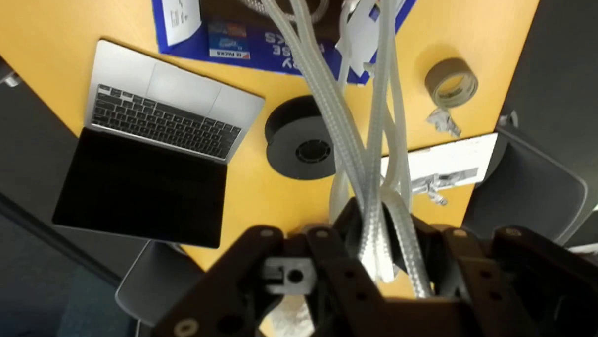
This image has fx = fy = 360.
Give the depth of point (x=136, y=329) relative to the camera. (in m)
3.34 m
Point (x=46, y=217) closer than 1.1 m to the lens?
Nope
Is it more than 0.5 m from the camera to point (x=47, y=76)?
Yep
